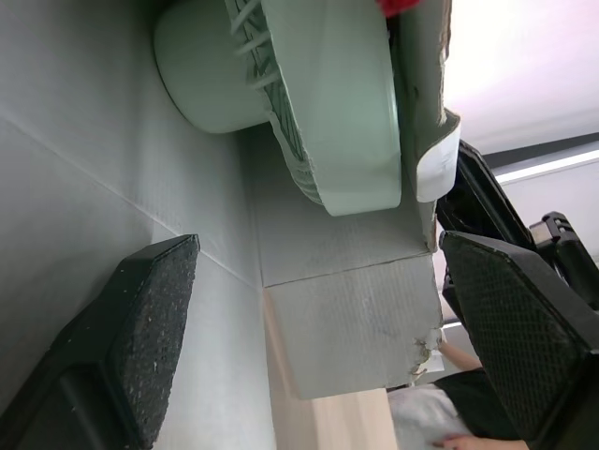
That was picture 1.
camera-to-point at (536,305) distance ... 6.4 cm
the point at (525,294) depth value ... 6.6 cm
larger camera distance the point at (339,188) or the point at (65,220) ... The point at (339,188)
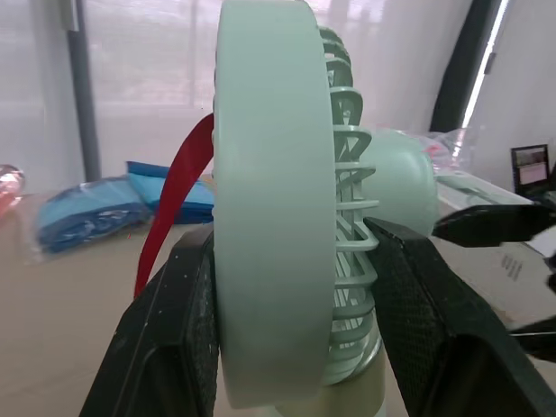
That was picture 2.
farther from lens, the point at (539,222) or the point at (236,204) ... The point at (539,222)
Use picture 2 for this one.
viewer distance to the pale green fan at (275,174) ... 7.1 cm
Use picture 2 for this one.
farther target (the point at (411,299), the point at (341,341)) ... The point at (341,341)
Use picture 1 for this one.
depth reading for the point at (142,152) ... 10.4 cm
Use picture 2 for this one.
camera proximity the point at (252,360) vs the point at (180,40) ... The point at (252,360)
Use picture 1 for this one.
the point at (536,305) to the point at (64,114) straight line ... 10.2 cm
